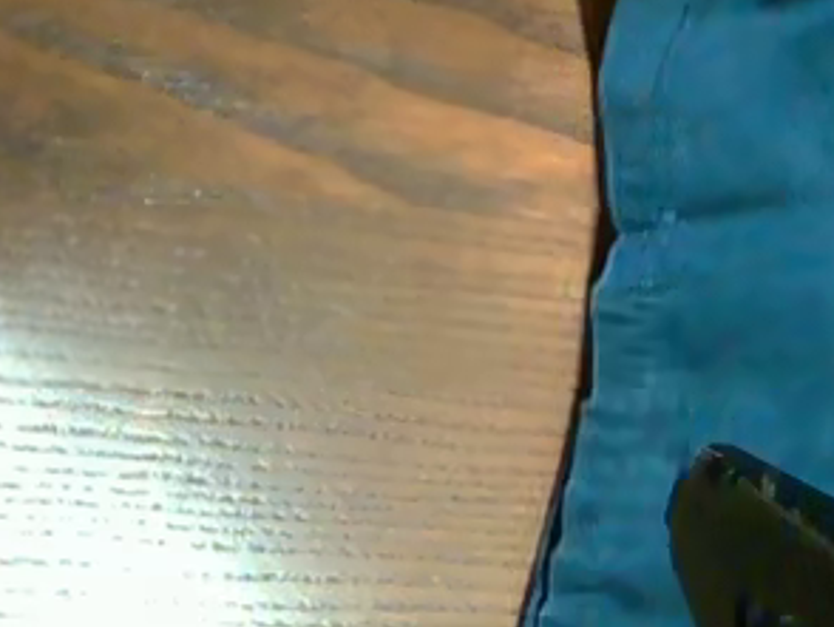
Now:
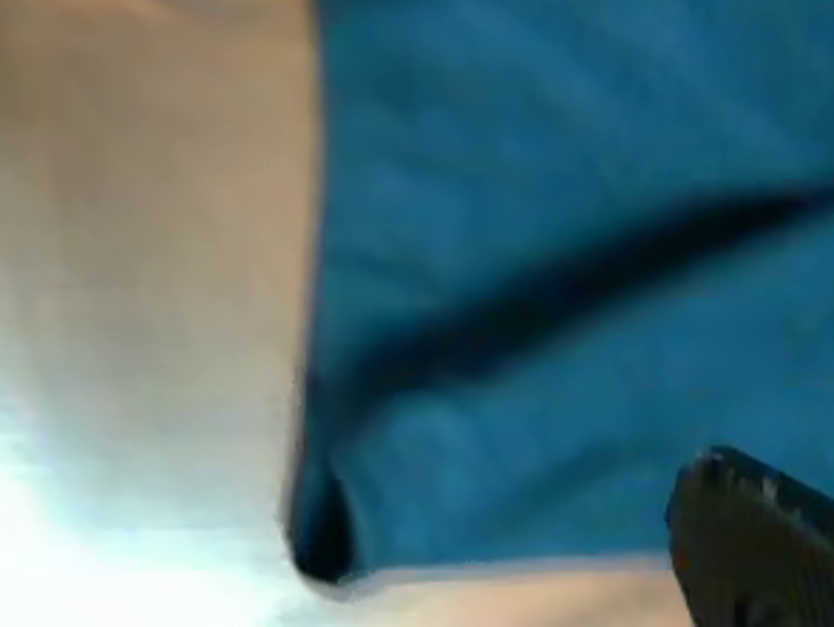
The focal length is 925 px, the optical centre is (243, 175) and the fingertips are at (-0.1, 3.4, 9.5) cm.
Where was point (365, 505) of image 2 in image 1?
out of view
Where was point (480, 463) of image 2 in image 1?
out of view
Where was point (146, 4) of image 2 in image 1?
[338, 177]
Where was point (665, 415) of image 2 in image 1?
out of view
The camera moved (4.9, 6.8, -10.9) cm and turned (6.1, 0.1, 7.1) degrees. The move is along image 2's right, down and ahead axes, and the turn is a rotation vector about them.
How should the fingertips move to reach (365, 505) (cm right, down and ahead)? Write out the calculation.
Same point in image 1: out of view, so can't triangulate
Estimated depth ≈ 27.4 cm
Right of the camera = (x - centre x) × depth / focal length = (365 - 243) × 27.4 / 925 = 3.6 cm
Down from the camera = (y - centre y) × depth / focal length = (505 - 175) × 27.4 / 925 = 9.8 cm
Offset = (right, down, depth) - fingertips = (3.6, 9.8, 27.4) - (-0.1, 3.4, 9.5) = (3.7, 6.4, 17.9) cm
If I closed now, would that point be between the fingertips? no
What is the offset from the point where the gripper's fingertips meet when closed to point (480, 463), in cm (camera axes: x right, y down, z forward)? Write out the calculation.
Same point in image 1: out of view, so can't triangulate
Estimated depth ≈ 28.6 cm
Right of the camera = (x - centre x) × depth / focal length = (480 - 243) × 28.6 / 925 = 7.3 cm
Down from the camera = (y - centre y) × depth / focal length = (463 - 175) × 28.6 / 925 = 8.9 cm
Offset = (right, down, depth) - fingertips = (7.3, 8.9, 28.6) - (-0.1, 3.4, 9.5) = (7.4, 5.5, 19.1) cm
If I closed now, would that point be between the fingertips? no
